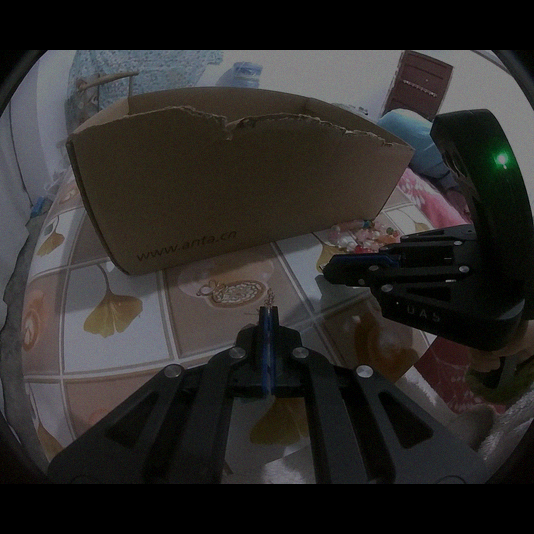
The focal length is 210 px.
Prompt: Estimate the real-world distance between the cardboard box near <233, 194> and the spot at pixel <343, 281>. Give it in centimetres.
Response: 10.6 cm

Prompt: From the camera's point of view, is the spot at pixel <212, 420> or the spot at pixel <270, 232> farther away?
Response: The spot at pixel <270, 232>

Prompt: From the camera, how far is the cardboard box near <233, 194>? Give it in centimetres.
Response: 12.4 cm

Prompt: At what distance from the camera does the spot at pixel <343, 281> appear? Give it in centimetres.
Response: 15.7 cm

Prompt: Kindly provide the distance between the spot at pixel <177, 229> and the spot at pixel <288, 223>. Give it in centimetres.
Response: 9.4 cm

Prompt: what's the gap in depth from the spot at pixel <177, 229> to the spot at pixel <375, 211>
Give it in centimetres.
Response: 11.1 cm

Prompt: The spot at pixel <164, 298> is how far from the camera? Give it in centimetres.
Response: 13.6 cm

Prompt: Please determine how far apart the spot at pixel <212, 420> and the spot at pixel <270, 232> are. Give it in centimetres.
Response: 15.1 cm

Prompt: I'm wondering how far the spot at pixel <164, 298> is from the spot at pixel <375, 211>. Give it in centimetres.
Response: 25.7 cm

